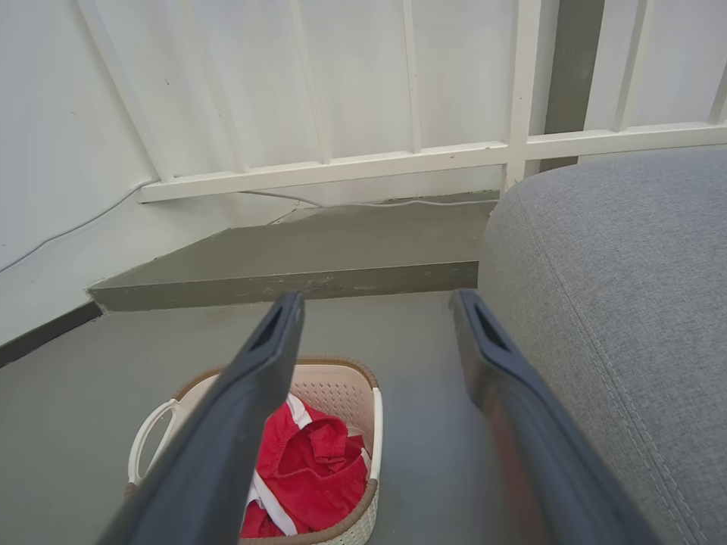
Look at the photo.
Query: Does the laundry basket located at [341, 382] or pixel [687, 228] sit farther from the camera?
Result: I think the laundry basket located at [341, 382].
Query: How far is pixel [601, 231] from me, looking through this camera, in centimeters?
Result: About 33.8cm from the camera.
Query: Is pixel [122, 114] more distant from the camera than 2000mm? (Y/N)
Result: N
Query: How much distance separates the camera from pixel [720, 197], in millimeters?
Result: It's 323mm away.
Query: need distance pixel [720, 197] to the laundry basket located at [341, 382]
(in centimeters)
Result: My estimate is 46.6cm.
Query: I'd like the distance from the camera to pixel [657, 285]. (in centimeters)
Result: Estimated at 26.8cm.
